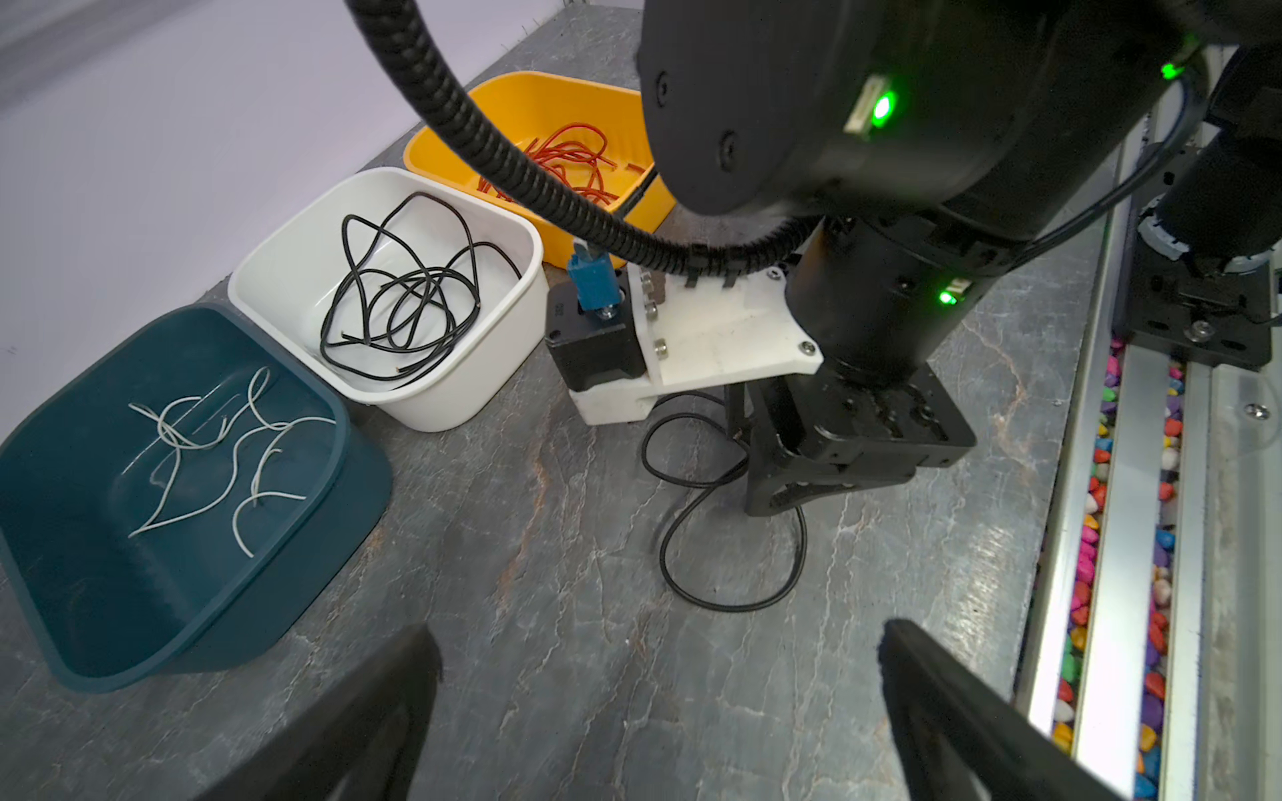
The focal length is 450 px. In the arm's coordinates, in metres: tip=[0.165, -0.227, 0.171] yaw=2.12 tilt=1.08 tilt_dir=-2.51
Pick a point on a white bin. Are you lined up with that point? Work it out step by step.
White bin: pixel (287, 279)
Going straight down, the gripper lands at: (695, 699)
Gap right in the image ≈ -0.325 m
Gap up in the image ≈ 0.285 m
Image right, in the arm's axes = (cos(yaw), sin(yaw)) = (cos(2.12), sin(2.12)) = (-0.522, 0.853)
Image up, in the arm's axes = (-sin(yaw), cos(yaw)) = (-0.853, -0.522)
Move = gap right · image right + gap up · image up = -0.325 · (-0.522, 0.853) + 0.285 · (-0.853, -0.522) = (-0.073, -0.426) m
Target = tip + move = (0.165, -0.227) + (-0.073, -0.426) = (0.092, -0.653) m
Length of the move = √((-0.073)² + (-0.426)²) = 0.432 m
Lined up (within 0.02 m)? 0.432 ≥ 0.02, so no
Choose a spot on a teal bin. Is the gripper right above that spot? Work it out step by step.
Teal bin: pixel (157, 602)
Going straight down, the gripper lands at: (695, 699)
Gap right in the image ≈ -0.332 m
Gap up in the image ≈ 0.053 m
Image right, in the arm's axes = (cos(yaw), sin(yaw)) = (cos(2.12), sin(2.12)) = (-0.522, 0.853)
Image up, in the arm's axes = (-sin(yaw), cos(yaw)) = (-0.853, -0.522)
Move = gap right · image right + gap up · image up = -0.332 · (-0.522, 0.853) + 0.053 · (-0.853, -0.522) = (0.128, -0.311) m
Target = tip + move = (0.165, -0.227) + (0.128, -0.311) = (0.293, -0.538) m
Length of the move = √(0.128² + (-0.311)²) = 0.336 m
Lined up (within 0.02 m)? 0.336 ≥ 0.02, so no
